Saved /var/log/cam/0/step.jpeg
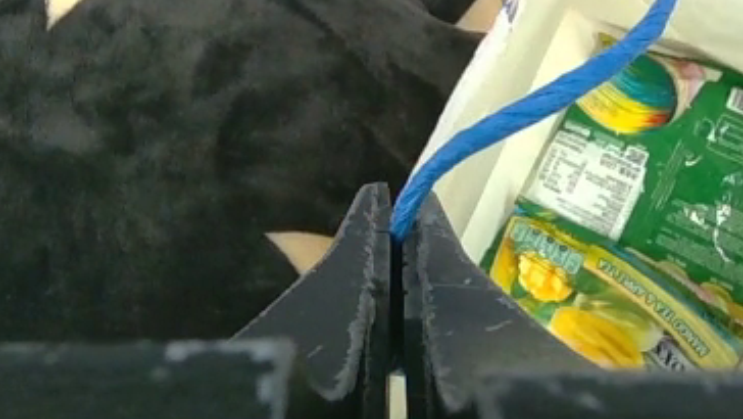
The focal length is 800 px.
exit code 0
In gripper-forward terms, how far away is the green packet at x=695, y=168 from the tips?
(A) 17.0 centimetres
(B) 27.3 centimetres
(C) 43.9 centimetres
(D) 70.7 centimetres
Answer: (A) 17.0 centimetres
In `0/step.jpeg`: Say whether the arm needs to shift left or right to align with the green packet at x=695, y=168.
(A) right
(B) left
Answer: (A) right
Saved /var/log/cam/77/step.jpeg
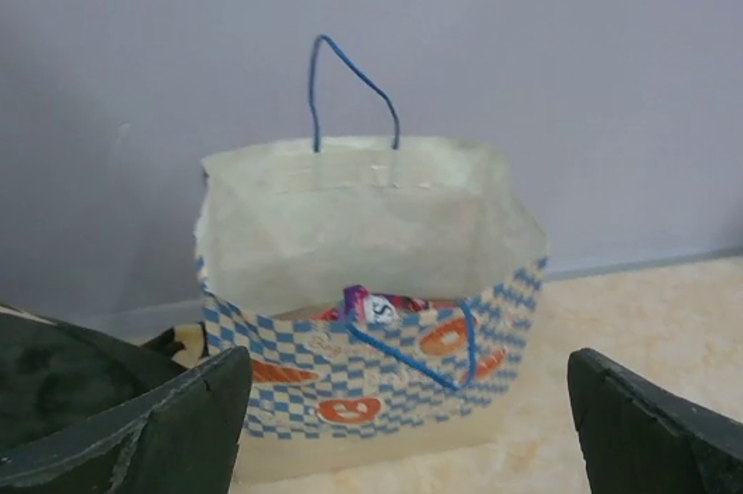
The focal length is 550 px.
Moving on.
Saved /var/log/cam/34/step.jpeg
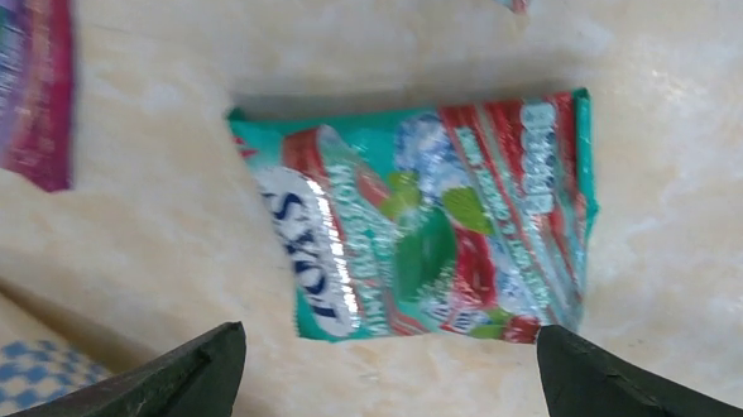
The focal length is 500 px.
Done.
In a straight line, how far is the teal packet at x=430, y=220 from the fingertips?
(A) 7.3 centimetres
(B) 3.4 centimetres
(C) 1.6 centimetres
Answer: (A) 7.3 centimetres
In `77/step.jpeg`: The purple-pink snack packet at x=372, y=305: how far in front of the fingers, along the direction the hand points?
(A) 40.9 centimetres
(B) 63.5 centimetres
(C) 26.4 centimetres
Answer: (C) 26.4 centimetres
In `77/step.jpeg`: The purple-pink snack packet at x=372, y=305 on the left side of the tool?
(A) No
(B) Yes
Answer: (B) Yes
